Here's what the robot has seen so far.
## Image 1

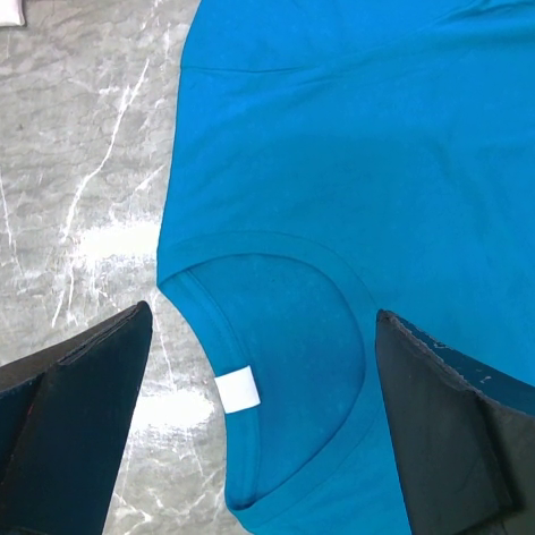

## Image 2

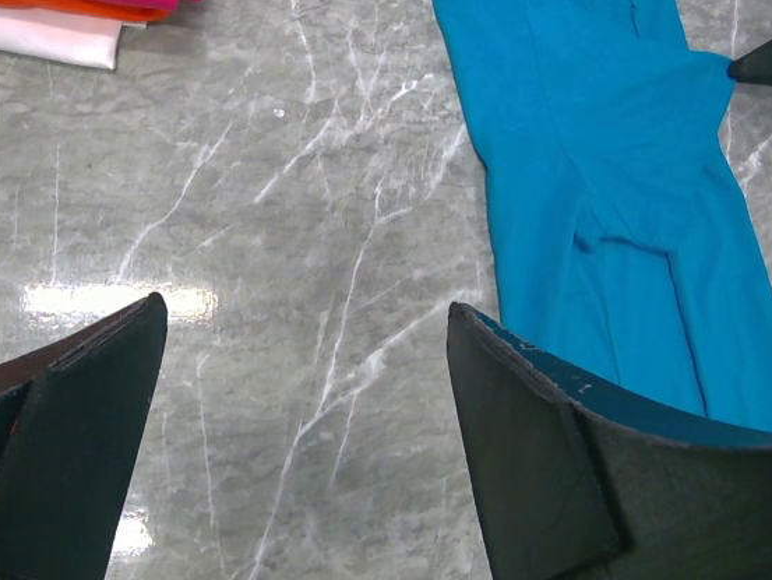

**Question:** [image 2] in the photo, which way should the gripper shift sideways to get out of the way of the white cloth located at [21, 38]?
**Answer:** right

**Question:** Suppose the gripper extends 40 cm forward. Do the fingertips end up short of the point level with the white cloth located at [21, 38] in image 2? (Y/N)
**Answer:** N

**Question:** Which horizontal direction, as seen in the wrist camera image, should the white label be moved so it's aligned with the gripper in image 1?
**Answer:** right

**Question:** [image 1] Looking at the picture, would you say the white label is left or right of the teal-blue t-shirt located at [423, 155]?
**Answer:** left

